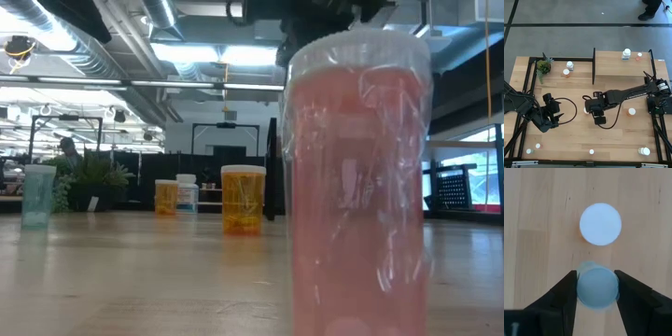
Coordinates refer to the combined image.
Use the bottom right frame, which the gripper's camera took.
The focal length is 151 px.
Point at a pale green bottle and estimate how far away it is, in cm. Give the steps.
Location: (597, 290)
Edge pixels: (577, 285), (618, 285)
Apparent size = 618 − 577 = 41 px
Actual size ≈ 2.5 cm
Depth = focal length × actual size ÷ apparent size = 151 × 2.5 ÷ 41 = 9.2 cm
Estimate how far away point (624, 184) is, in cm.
22.3
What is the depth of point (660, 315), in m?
0.052
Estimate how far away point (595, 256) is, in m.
0.227
